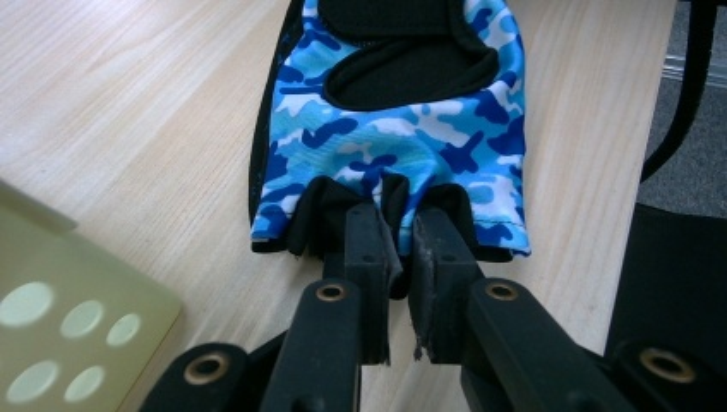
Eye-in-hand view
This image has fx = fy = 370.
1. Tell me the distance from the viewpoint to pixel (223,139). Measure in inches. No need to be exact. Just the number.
6
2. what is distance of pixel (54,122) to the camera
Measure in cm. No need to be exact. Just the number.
18
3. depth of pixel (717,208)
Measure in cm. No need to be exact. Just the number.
79
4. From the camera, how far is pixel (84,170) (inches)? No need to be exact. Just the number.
6
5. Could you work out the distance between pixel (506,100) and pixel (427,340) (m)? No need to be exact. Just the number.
0.07
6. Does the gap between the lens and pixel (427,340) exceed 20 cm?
nope
